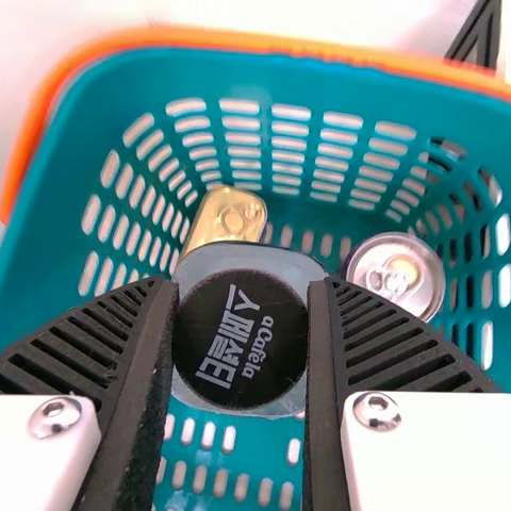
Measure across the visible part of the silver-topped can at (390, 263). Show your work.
Physical size ≈ 5.2 cm
Endpoints: (358, 247), (444, 292)
Apparent size = √((444 - 358)² + (292 - 247)²) = 97 px
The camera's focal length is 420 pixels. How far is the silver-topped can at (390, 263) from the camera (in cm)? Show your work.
Depth = focal length · physical size / apparent size = 420 · 5.2 / 97 = 22.5 cm
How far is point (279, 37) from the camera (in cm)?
22.8
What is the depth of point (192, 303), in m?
0.11
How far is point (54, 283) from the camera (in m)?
0.21
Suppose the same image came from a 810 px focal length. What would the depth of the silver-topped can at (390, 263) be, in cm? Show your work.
Depth = focal length · physical size / apparent size = 810 · 5.2 / 97 = 43.4 cm
